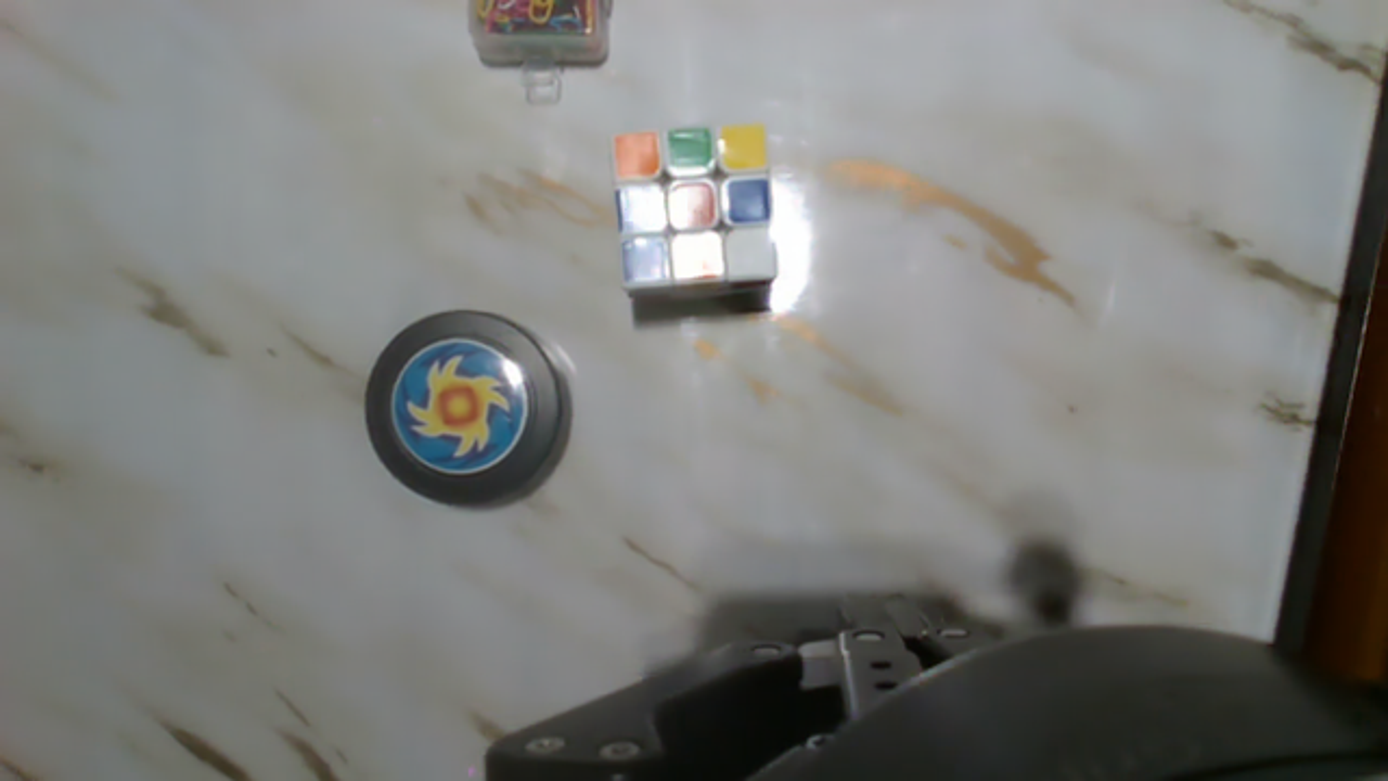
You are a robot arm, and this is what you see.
width across the black puck near x=469, y=404: 7.4 centimetres
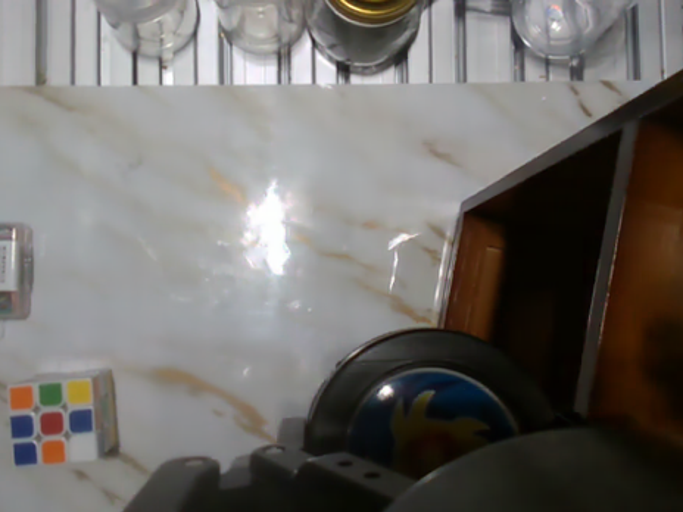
width across the cube near x=62, y=405: 6.9 centimetres
